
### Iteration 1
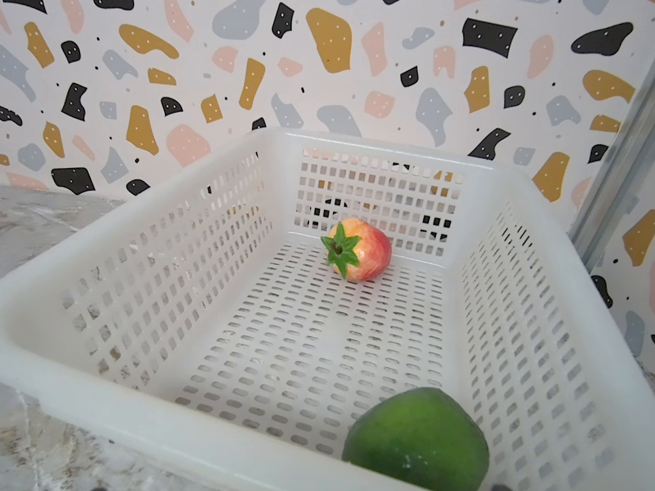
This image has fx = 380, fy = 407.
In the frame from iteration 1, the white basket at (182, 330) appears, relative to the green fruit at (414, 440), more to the left.

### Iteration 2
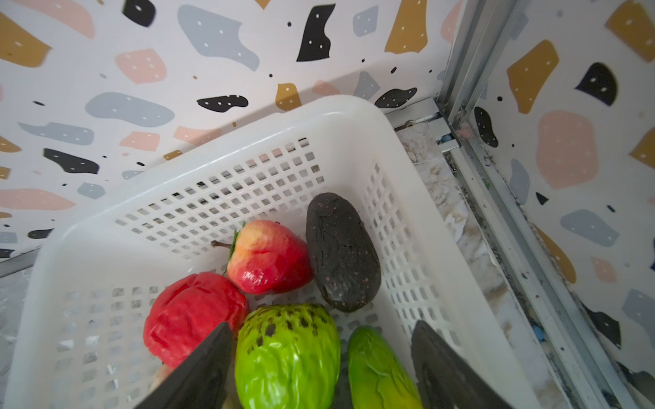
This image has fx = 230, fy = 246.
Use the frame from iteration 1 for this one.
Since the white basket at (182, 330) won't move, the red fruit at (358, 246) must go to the left in the image to meet it.
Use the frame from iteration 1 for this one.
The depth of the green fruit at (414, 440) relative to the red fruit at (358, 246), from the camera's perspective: closer.
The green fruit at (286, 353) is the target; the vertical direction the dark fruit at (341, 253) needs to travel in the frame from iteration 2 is down.
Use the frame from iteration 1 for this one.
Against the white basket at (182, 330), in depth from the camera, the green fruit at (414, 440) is closer.
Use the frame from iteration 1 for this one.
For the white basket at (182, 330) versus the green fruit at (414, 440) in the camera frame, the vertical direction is up.
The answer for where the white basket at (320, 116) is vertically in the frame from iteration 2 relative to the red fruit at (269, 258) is up.
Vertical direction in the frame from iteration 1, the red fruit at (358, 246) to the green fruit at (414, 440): down.
